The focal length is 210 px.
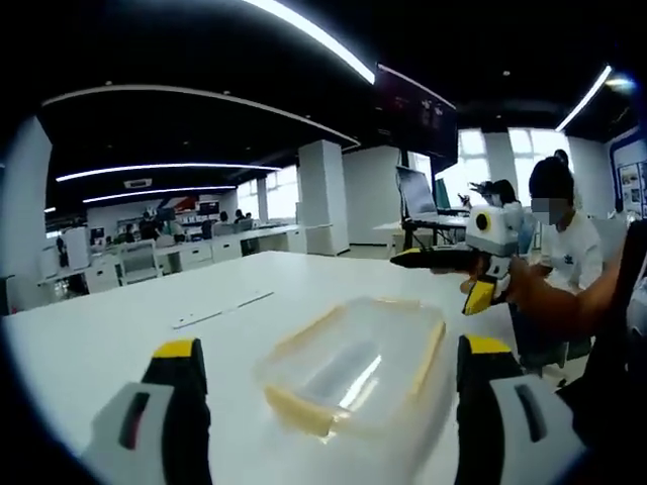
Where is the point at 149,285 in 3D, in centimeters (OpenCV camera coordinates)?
(-72.7, 17.5, 62.2)

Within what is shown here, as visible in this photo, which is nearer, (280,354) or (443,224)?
(280,354)

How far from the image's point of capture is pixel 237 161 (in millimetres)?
4885

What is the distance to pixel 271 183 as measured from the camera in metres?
5.70

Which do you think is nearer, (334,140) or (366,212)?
(334,140)

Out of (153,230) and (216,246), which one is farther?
(153,230)

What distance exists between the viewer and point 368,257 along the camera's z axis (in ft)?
12.92

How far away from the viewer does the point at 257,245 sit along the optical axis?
3322mm

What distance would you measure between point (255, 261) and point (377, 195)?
4148mm

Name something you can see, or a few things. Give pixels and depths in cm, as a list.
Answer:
- thin flat strip (220, 310): 43.9 cm

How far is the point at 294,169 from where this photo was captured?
5.39 meters

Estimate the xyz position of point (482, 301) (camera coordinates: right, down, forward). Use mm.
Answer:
(145, 56, 158)

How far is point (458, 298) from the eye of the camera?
401 millimetres

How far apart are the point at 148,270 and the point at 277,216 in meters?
4.31

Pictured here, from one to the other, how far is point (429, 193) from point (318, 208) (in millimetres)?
3471

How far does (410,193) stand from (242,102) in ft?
9.04

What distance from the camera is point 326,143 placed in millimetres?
4235

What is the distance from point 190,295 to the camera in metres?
0.53
